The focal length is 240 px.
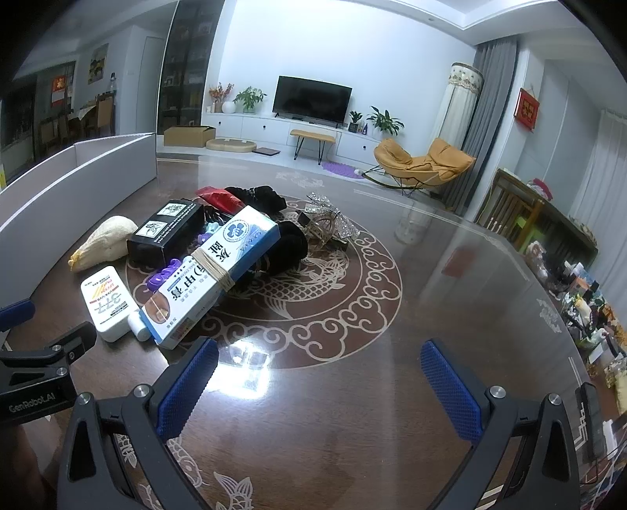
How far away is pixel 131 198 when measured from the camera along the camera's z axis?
0.338 m

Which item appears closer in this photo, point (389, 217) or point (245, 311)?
point (245, 311)

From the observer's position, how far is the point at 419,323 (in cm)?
25.8

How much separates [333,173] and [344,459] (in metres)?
2.490

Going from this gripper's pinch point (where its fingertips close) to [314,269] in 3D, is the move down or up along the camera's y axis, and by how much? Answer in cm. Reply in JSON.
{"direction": "up", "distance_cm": 3.6}

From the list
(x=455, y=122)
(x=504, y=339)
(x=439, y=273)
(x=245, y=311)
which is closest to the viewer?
(x=245, y=311)

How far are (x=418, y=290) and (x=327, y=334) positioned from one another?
154 mm

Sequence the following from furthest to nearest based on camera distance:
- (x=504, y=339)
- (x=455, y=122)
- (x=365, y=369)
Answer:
(x=455, y=122), (x=504, y=339), (x=365, y=369)

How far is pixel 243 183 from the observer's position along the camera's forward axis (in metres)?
0.451

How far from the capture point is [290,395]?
0.169 m

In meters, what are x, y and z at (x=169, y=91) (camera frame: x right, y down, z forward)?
(-2.114, -2.518, 2.232)

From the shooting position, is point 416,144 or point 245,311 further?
point 416,144

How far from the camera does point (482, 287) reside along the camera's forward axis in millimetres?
355

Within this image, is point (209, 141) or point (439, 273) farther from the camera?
point (209, 141)

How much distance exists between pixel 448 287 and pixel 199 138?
2944mm

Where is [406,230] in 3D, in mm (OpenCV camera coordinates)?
(172, -75, 442)

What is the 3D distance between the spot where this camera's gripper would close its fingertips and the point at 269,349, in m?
0.087

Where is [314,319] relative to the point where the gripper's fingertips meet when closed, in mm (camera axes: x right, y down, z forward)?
(-4, 13, 105)

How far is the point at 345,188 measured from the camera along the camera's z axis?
543mm

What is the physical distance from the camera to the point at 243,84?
230.6 cm

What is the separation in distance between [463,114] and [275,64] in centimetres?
232.2

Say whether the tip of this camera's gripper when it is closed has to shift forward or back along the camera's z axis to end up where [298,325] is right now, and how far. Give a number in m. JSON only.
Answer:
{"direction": "forward", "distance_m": 0.095}

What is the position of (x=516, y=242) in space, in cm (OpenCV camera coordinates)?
(176.5, -23.7, 160.0)

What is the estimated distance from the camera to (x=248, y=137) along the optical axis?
2.608m

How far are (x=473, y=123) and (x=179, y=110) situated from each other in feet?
12.485

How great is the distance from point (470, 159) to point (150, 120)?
434.9 cm

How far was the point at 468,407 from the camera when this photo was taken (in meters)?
0.060
